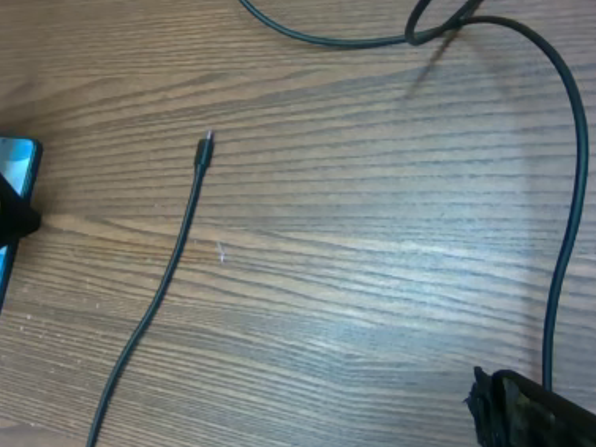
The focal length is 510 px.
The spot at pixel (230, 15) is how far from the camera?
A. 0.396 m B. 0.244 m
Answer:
A.
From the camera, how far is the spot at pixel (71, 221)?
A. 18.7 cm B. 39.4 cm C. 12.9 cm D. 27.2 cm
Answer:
B.
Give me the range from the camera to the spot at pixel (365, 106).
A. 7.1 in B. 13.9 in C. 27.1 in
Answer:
B.
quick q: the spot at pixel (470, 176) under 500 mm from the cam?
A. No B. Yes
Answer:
B.
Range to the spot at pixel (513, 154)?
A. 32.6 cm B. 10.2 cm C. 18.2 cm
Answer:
A.
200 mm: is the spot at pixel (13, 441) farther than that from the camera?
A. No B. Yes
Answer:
B.
